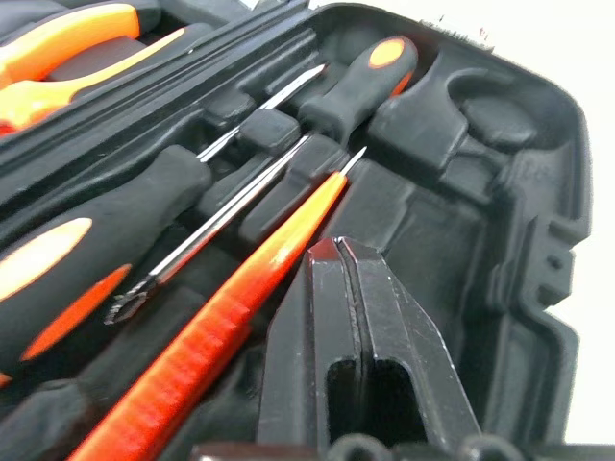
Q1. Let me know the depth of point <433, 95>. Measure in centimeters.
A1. 15.8

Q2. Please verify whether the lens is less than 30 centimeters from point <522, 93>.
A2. Yes

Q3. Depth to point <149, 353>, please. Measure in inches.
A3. 3.7

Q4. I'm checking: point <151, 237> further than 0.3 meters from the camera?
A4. No

